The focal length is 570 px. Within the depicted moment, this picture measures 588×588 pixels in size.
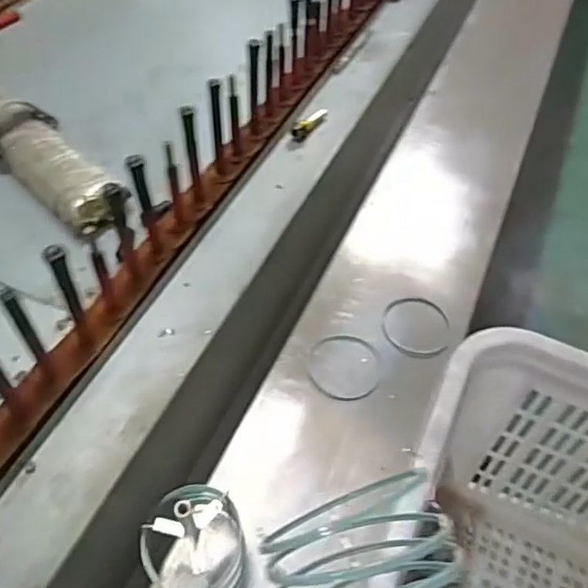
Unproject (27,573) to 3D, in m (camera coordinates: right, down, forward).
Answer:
(-0.233, 0.244, 0.503)

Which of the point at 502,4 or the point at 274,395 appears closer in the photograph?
the point at 274,395

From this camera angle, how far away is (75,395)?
0.60 m

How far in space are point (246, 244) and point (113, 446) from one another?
0.30 m

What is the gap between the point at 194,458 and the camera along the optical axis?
0.72 m

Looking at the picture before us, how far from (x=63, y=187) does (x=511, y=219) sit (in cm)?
148.9

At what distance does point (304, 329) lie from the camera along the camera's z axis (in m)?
0.88

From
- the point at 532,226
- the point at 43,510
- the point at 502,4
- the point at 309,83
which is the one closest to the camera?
the point at 43,510

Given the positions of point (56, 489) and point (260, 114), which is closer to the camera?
point (56, 489)

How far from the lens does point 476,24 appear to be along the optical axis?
4.924ft

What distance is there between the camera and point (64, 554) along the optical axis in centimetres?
52.0

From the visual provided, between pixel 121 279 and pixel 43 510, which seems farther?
pixel 121 279

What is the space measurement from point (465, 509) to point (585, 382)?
0.36 meters

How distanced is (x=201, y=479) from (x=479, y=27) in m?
1.36

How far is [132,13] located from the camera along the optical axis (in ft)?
4.02

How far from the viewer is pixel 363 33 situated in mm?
1077

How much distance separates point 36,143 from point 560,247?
1663mm

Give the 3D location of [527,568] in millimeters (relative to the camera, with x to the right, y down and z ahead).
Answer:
(365, 429, 914)

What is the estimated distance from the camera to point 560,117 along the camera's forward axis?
1.93 metres

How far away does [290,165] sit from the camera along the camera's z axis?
2.771 ft

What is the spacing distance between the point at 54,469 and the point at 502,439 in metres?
0.61

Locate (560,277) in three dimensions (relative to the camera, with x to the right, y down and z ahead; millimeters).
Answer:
(864, -54, 1859)

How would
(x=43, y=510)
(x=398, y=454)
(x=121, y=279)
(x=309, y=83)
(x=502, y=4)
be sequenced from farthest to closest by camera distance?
1. (x=502, y=4)
2. (x=309, y=83)
3. (x=398, y=454)
4. (x=121, y=279)
5. (x=43, y=510)
